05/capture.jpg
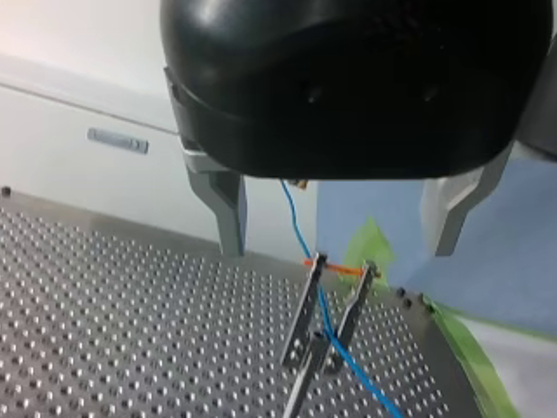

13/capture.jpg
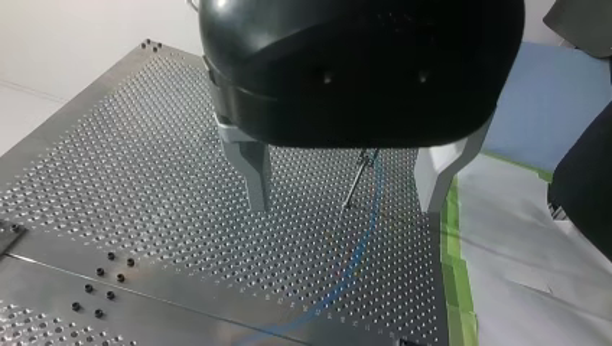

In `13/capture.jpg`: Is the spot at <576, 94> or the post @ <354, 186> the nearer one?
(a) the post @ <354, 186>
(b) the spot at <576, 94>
a
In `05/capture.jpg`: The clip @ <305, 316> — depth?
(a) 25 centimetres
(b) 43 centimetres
a
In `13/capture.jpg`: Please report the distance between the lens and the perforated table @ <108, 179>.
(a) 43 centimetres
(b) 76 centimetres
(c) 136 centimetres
b
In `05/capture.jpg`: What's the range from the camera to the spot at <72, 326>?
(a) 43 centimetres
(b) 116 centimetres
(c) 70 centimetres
a
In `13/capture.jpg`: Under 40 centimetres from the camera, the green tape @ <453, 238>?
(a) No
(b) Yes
a
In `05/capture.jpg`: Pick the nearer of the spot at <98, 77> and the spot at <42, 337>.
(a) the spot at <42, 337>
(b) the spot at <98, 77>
a
